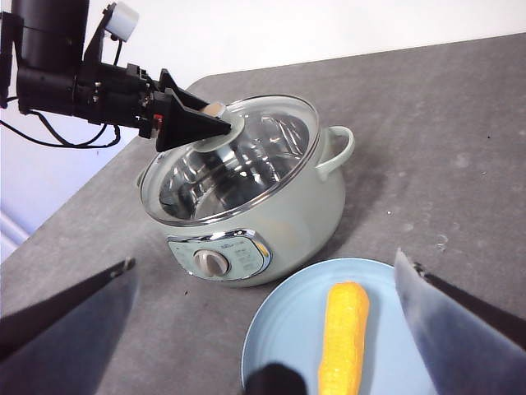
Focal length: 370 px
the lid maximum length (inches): 8.9
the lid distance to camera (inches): 21.1
